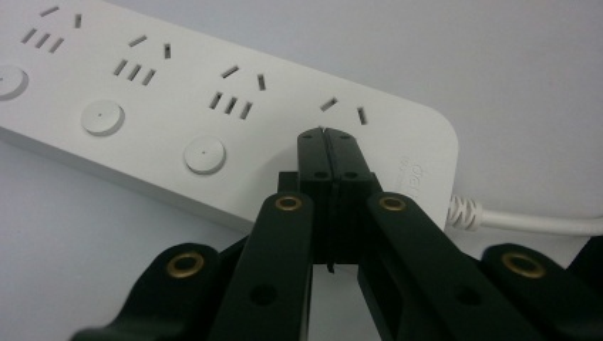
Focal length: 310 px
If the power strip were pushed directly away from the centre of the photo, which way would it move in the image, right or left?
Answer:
left
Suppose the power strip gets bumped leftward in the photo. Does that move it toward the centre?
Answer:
no
